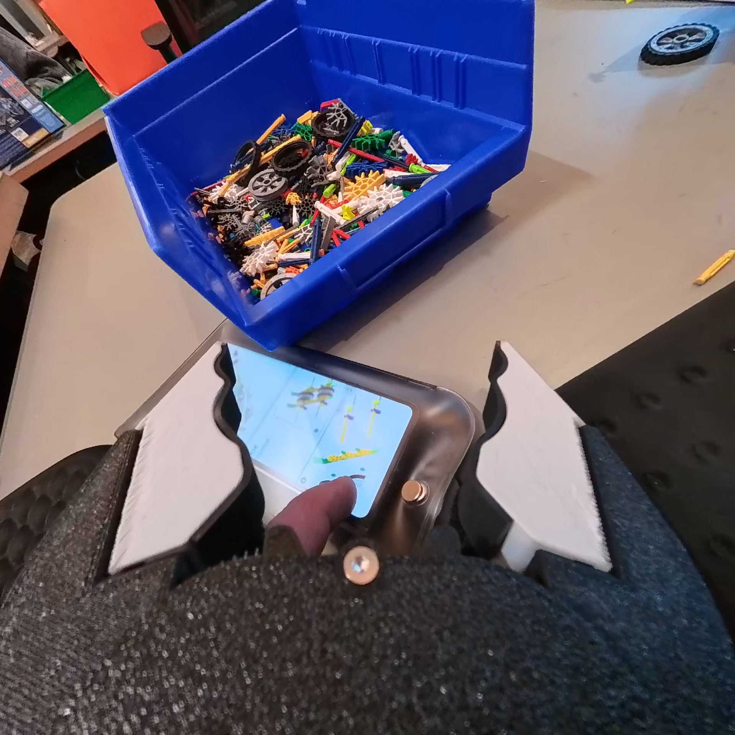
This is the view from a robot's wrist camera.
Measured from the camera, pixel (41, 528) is 163 millimeters away.
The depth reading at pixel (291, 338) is 193 millimeters.
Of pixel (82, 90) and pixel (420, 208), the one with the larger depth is pixel (82, 90).
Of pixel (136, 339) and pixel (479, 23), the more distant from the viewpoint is pixel (136, 339).
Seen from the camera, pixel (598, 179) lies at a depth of 214 millimeters.
